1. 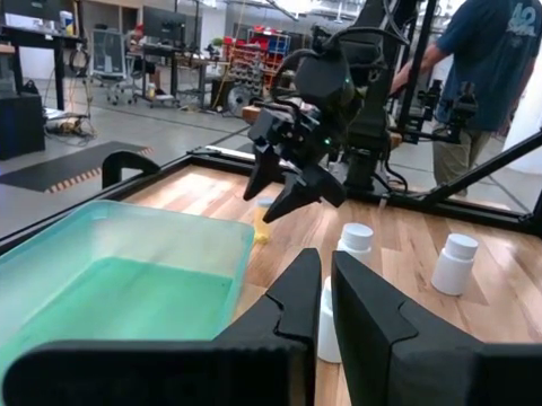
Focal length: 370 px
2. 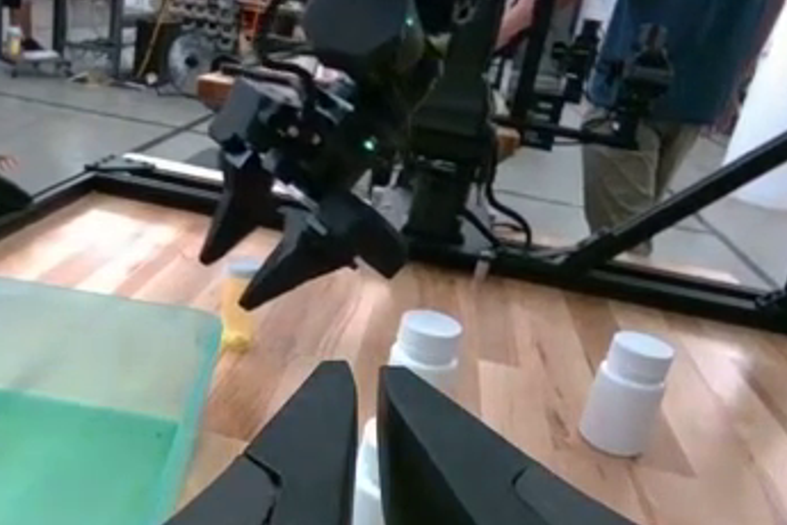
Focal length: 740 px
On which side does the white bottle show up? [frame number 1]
right
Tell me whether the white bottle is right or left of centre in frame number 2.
right
